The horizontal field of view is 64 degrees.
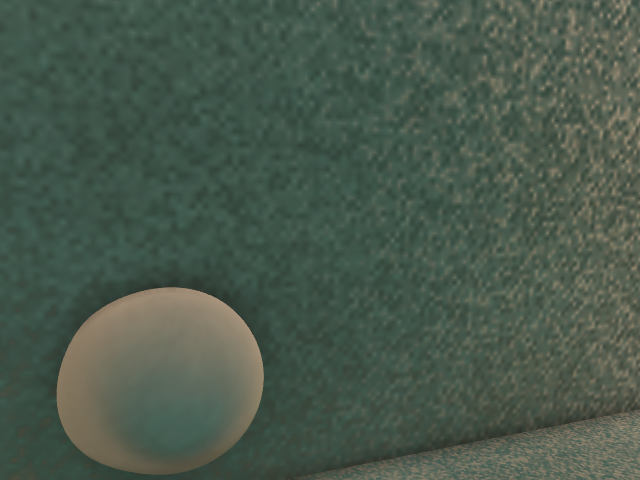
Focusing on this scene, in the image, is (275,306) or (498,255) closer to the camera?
(275,306)

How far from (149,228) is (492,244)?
0.50 m

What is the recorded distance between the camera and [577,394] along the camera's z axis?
883mm

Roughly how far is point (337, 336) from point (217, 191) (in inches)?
10.30

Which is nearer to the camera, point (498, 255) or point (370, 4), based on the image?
point (370, 4)

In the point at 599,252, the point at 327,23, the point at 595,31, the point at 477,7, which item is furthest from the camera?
the point at 599,252

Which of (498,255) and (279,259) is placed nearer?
(279,259)

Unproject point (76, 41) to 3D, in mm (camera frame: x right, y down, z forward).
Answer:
(-266, -217, 556)

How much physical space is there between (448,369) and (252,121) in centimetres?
47.3

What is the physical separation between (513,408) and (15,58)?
2.796 feet

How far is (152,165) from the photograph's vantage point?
23.64 inches

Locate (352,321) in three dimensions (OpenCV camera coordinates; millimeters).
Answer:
(46, 115, 718)

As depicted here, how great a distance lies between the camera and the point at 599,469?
756 millimetres

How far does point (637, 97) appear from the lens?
2.705ft

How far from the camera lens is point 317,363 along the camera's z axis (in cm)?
71.1

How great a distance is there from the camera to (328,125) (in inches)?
26.10

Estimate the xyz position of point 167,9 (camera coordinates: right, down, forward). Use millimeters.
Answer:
(-174, -263, 580)

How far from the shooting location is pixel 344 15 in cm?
64.8

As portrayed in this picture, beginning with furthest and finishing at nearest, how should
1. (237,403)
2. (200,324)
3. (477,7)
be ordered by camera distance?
(477,7), (200,324), (237,403)

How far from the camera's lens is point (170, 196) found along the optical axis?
613 millimetres

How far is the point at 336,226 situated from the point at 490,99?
0.29m

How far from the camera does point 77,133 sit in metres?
0.57

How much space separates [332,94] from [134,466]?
0.48 metres
